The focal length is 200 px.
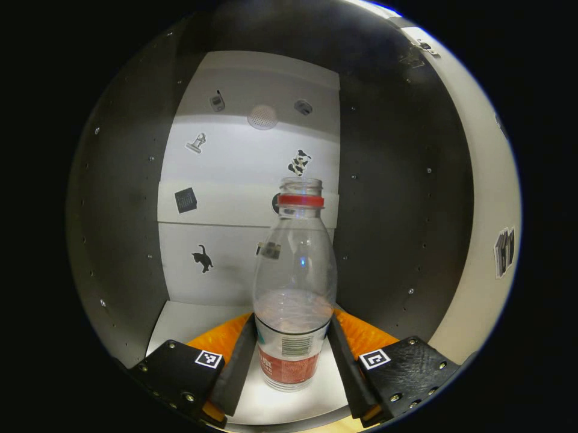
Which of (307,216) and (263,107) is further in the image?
(263,107)

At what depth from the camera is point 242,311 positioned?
29.0cm

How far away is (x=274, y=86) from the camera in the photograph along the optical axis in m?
0.307

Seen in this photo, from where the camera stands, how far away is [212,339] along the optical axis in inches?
3.70

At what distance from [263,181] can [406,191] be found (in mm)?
223

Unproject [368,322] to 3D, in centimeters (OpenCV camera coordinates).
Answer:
(12.3, 18.8, 23.8)

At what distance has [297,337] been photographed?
0.102 meters

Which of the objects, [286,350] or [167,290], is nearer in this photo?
[286,350]

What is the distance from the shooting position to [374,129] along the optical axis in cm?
25.7

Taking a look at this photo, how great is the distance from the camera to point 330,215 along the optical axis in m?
0.359

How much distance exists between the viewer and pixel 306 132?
33.5 centimetres

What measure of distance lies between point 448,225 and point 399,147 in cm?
13.5

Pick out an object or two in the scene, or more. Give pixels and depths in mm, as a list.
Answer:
- white back panel (244,162): 307 mm
- white cabinet floor (178,319): 233 mm
- bottle (294,282): 105 mm

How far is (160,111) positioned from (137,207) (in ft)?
0.553

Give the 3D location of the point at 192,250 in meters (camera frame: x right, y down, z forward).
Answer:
(-0.164, 0.065, 0.294)

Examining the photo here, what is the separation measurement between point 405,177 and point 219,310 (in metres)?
0.372

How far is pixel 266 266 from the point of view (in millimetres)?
111

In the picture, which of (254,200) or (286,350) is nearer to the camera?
(286,350)
